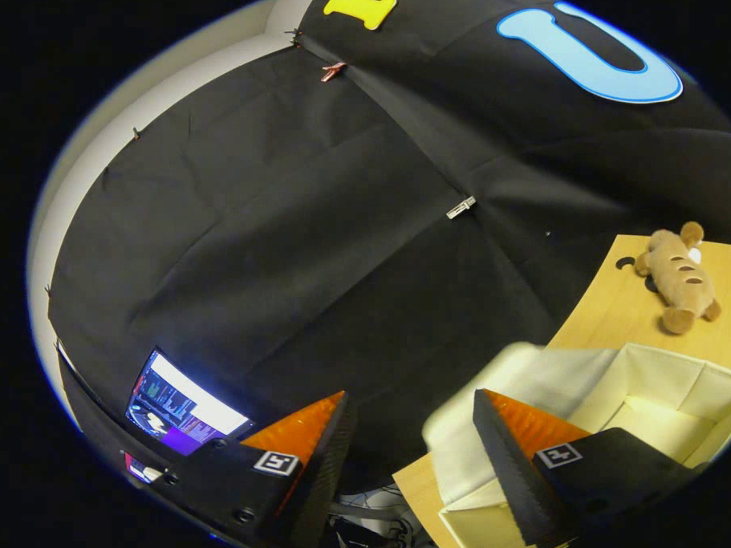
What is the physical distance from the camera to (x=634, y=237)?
36.8 centimetres

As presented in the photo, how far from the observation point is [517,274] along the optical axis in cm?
72.9

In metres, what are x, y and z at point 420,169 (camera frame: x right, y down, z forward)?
(0.146, -0.351, 0.701)

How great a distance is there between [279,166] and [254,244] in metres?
0.254

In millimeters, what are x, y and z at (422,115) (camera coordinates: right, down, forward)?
(138, -536, 629)

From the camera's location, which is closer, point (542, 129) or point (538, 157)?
point (542, 129)

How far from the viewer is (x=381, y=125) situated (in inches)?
26.84

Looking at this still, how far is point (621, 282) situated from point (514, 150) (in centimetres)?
45.3

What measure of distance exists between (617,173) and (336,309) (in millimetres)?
779

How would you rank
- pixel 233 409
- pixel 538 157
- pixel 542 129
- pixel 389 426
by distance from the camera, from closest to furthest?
pixel 542 129
pixel 538 157
pixel 233 409
pixel 389 426

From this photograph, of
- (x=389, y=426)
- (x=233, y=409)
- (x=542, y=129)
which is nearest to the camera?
(x=542, y=129)

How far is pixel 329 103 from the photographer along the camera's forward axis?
0.663 meters

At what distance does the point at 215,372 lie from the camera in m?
0.636

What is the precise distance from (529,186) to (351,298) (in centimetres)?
58.9

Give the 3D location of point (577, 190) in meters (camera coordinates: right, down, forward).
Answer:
(0.506, -0.253, 0.464)

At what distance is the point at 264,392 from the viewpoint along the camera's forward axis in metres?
0.655

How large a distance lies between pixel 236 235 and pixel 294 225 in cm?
16.6

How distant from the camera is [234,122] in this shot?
63.0cm

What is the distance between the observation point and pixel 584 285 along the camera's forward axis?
0.596 m

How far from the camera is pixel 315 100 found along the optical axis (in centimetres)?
65.9

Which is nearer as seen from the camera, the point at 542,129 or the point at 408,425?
the point at 542,129

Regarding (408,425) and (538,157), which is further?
(408,425)

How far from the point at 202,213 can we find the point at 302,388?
2.070 ft
